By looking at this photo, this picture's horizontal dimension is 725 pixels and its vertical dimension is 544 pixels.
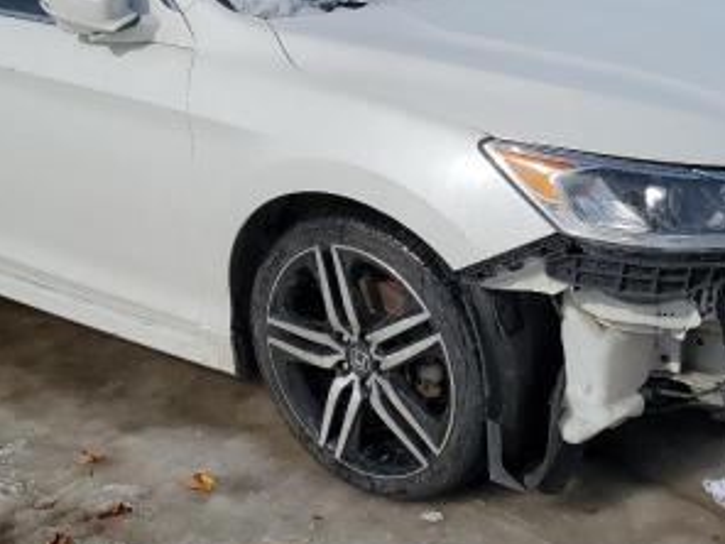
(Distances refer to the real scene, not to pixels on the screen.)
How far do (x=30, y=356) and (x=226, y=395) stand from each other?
2.49 ft

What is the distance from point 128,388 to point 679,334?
1879 millimetres

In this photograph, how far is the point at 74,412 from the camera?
3905 mm

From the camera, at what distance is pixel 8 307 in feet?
15.4

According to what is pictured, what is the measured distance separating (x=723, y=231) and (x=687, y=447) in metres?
0.99

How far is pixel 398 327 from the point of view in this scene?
3.11 metres

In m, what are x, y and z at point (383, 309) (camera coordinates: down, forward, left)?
(0.09, 3.21, -0.05)

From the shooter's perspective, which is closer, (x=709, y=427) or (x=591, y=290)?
(x=591, y=290)

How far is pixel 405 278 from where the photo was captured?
301 centimetres

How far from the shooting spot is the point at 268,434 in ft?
12.2

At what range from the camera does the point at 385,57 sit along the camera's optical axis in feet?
10.1

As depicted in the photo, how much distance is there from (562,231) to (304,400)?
982mm

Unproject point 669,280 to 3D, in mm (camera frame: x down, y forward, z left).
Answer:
(17, 2700, -626)

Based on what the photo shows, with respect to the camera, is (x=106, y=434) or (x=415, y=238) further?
(x=106, y=434)

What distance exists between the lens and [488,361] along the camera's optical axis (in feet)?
9.73

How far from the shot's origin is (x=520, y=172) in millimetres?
2774

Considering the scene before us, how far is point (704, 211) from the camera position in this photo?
2686 mm

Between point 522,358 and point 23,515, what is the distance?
1347mm

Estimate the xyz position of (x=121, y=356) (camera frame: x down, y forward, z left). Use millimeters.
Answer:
(268, 4257, 767)

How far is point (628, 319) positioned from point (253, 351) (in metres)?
1.13

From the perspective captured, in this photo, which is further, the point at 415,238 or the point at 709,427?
the point at 709,427
